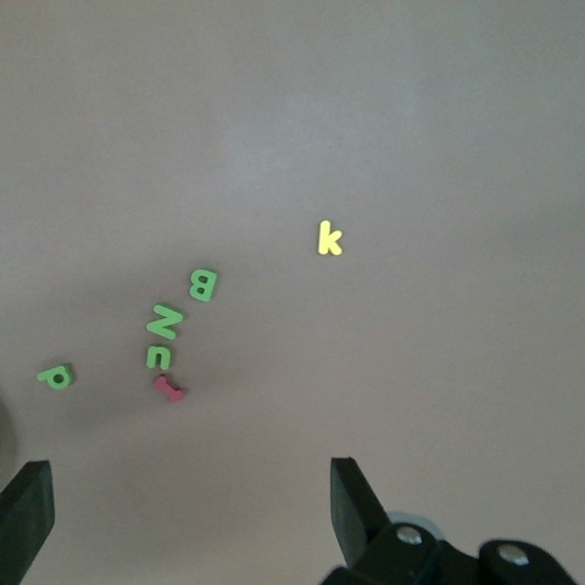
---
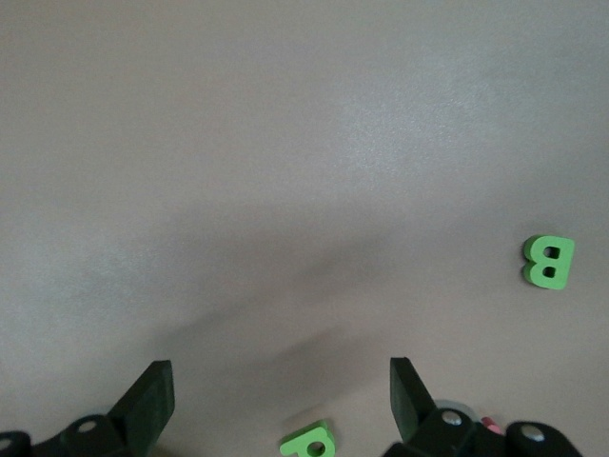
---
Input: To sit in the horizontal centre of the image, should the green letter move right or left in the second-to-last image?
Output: Right
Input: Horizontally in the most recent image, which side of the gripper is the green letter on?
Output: Right
